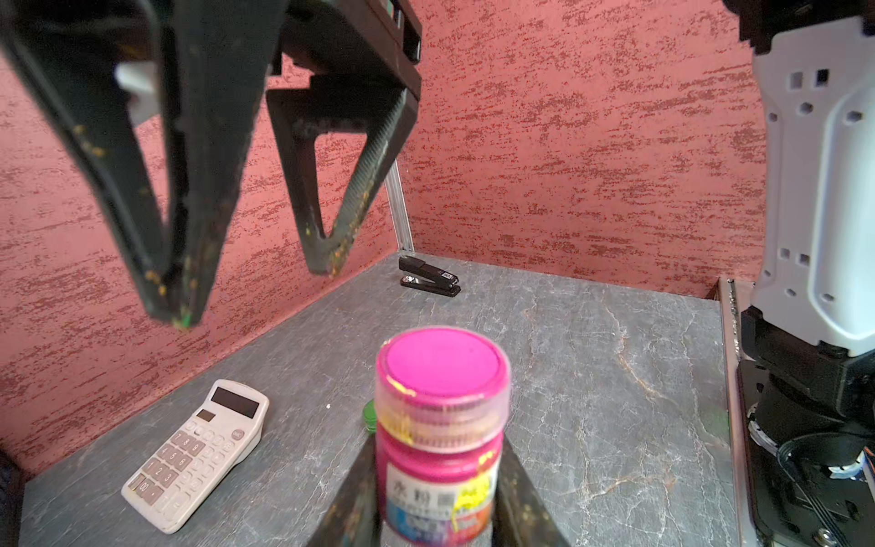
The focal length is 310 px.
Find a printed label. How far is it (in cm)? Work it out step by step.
Pixel: (439, 513)
Edges: (386, 504), (492, 503)
Span in pixels = √((492 − 386)² + (504 − 503)²) = 106 px
Physical span ≈ 2.4 cm
Distance from the camera = focal length × physical span / span in pixels = 310 × 2.4 / 106 = 7.0 cm
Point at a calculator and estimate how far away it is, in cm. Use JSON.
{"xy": [217, 437], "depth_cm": 38.4}
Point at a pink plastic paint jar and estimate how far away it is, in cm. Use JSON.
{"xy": [442, 399], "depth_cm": 6.1}
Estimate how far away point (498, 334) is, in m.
0.505
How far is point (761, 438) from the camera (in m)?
0.265
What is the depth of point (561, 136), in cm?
58.9
